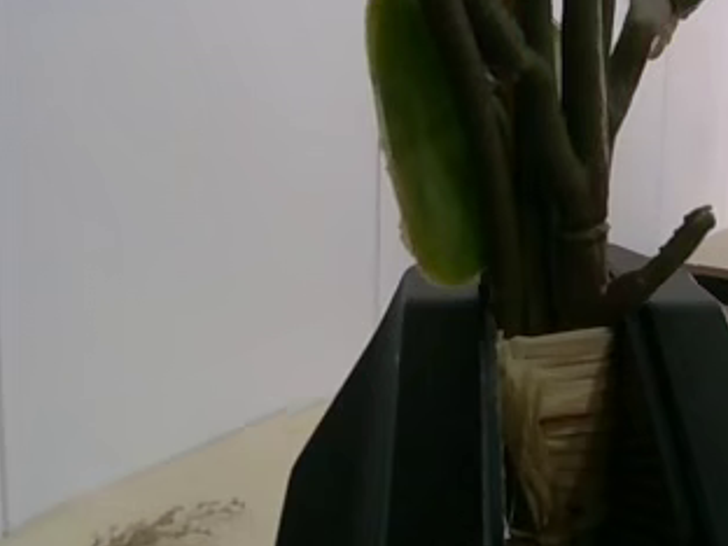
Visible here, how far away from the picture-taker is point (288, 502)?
0.223 ft

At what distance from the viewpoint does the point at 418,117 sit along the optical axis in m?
0.08

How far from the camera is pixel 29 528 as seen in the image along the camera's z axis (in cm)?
58.8

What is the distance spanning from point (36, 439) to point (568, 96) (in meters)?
0.61

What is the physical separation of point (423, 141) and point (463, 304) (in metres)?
0.01

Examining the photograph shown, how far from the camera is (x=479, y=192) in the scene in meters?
0.08

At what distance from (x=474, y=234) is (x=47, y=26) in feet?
1.80

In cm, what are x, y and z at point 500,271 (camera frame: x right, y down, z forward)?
(1.2, 0.0, 8.1)

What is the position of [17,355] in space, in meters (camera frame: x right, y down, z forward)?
(-0.214, 0.051, 0.606)

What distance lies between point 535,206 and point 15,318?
0.57 m

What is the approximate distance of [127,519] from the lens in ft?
1.99

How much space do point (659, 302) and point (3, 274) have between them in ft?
1.84

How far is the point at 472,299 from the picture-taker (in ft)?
0.27

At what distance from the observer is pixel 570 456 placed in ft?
0.26

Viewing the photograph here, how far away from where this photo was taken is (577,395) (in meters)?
0.08

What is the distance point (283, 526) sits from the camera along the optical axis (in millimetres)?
67

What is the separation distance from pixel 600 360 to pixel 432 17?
3.3 centimetres

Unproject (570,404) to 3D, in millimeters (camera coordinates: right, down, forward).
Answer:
(18, 11, 79)
